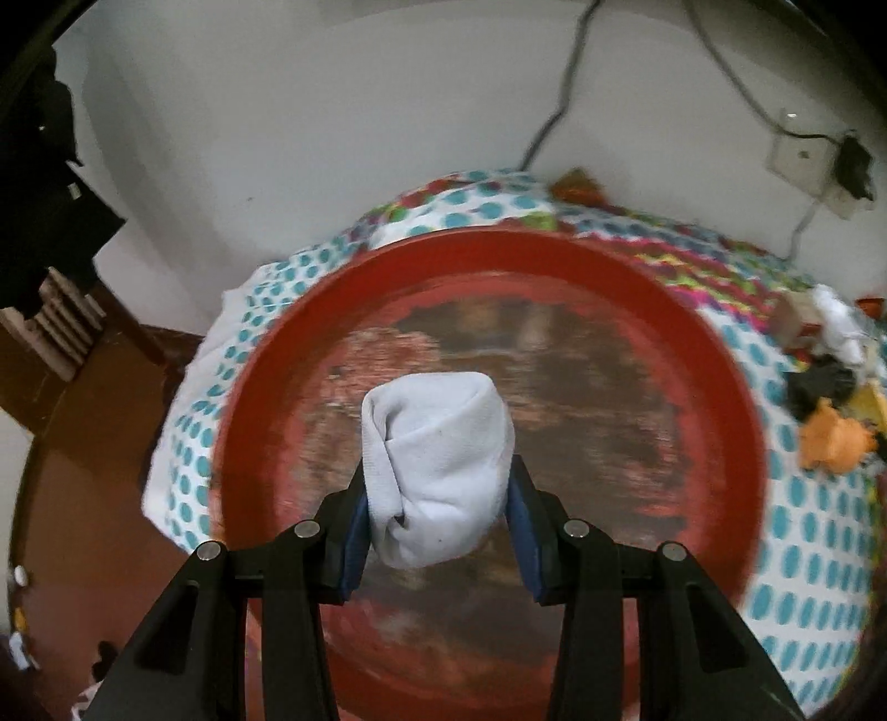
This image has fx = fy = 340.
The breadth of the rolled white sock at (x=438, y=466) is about 45 mm.
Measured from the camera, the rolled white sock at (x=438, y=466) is 95 mm away.
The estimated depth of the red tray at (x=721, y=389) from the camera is 166 mm.
